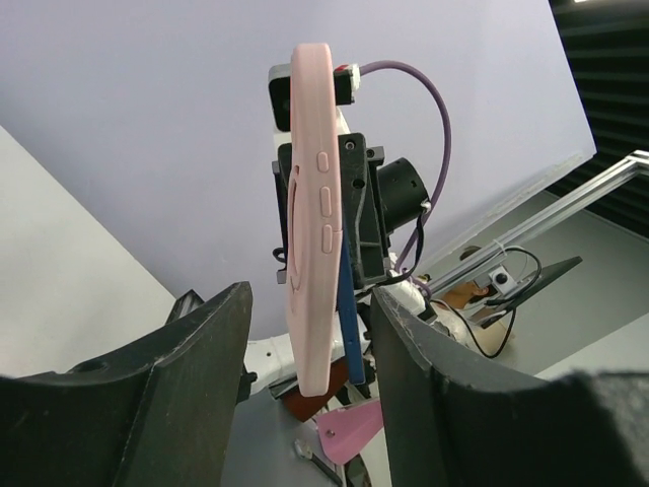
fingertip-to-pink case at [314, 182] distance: 43 mm.
